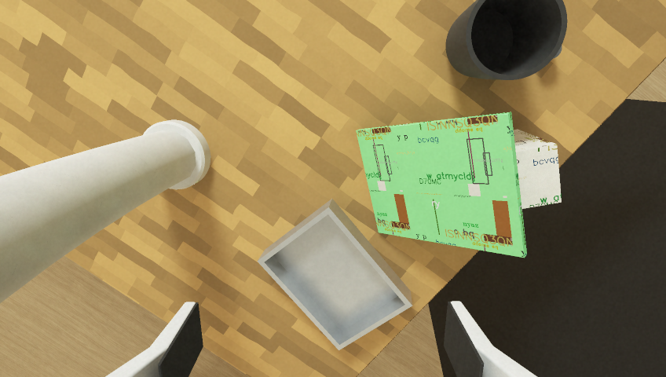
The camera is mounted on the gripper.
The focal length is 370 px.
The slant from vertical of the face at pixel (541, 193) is 90 degrees.
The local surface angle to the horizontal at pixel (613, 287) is 90 degrees.
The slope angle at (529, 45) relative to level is 89 degrees.
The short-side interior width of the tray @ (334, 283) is 11 centimetres.
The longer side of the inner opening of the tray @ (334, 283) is 16 centimetres.
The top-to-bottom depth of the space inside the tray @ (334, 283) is 3 centimetres.
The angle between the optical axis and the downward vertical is 18 degrees.
